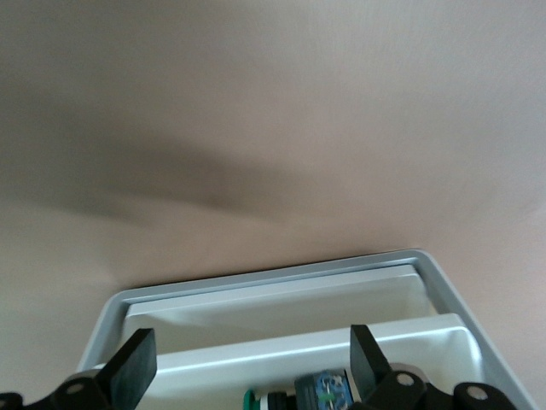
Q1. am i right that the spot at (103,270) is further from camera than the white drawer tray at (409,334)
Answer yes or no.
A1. yes

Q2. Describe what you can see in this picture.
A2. A white, grey-rimmed container with a divider sits against a plain beige surface, with a few small items, one with a blue patterned label, partly visible inside it between two black gripper fingers.

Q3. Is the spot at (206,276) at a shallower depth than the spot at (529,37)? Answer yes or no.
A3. no

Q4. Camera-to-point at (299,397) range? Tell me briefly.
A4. Close to 224 millimeters.

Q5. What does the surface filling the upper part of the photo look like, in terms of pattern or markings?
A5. Plain and smooth, with soft shadows

